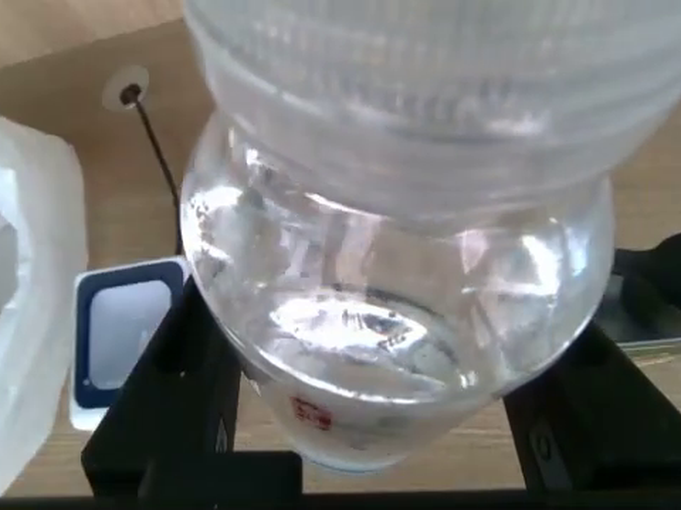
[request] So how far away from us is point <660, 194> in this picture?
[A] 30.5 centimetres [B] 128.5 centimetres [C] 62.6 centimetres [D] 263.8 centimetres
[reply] [A] 30.5 centimetres
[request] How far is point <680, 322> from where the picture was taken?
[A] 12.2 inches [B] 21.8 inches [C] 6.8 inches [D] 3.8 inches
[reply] [C] 6.8 inches
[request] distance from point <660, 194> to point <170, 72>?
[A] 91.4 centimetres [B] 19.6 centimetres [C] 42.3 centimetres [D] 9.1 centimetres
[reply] [C] 42.3 centimetres
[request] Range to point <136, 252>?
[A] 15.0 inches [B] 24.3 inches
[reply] [A] 15.0 inches
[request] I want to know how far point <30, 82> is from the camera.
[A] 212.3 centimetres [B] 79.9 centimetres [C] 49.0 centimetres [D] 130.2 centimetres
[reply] [C] 49.0 centimetres
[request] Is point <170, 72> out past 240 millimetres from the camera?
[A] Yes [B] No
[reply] [A] Yes
